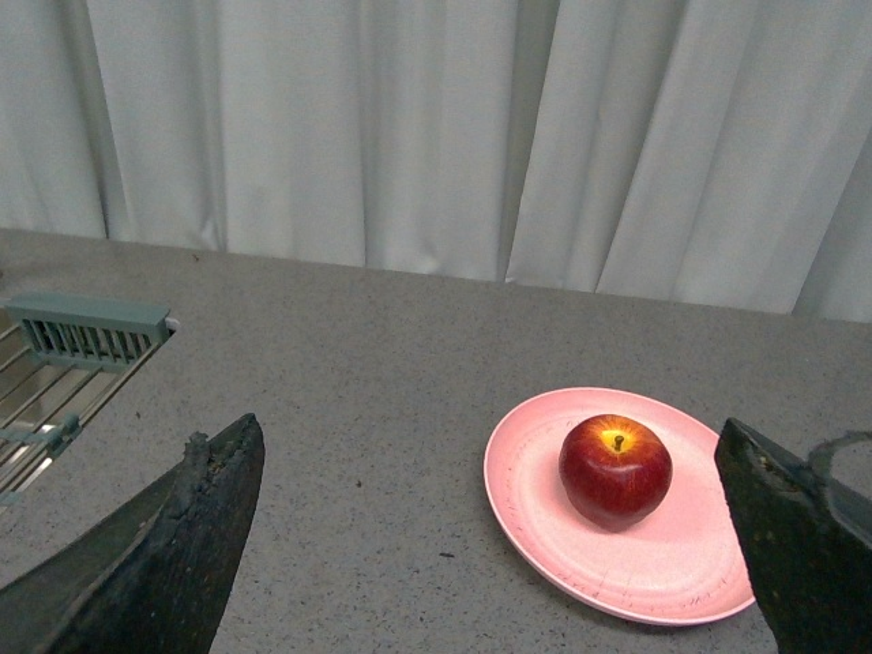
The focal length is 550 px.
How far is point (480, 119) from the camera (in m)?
0.650
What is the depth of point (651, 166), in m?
0.639
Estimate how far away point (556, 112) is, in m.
0.624
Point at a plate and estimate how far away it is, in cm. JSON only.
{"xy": [532, 496], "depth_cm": 44.2}
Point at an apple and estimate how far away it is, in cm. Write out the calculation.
Position in the image: (616, 469)
Edge pixels: (573, 429), (654, 510)
Apparent size = √((654 - 573)² + (510 - 429)²) = 115 px
Actual size ≈ 7.9 cm
Distance from the camera = focal length × actual size / apparent size = 550 × 7.9 / 115 = 37.8 cm
